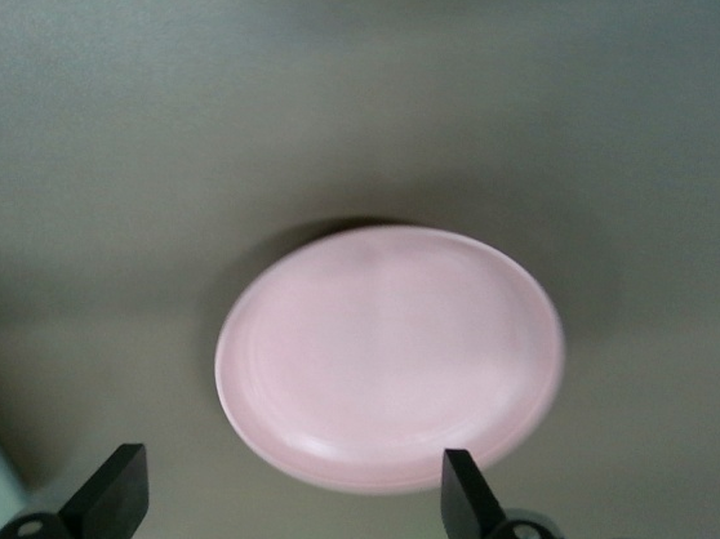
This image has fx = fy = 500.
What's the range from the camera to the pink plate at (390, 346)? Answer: 0.300 m
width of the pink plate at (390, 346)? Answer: 0.200 m
